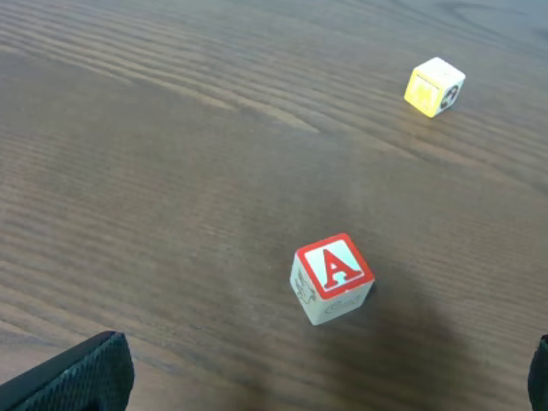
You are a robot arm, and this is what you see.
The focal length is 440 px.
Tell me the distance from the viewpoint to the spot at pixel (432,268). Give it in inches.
9.7 in or so.
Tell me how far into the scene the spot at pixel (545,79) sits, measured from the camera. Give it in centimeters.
About 38.2 cm.
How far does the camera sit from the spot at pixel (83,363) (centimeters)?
I'd say 8.3 cm.
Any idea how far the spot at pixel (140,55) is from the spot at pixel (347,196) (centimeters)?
It's about 19.7 cm.
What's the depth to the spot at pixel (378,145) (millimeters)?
Looks like 306 mm.
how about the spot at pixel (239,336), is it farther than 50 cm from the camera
Nope.
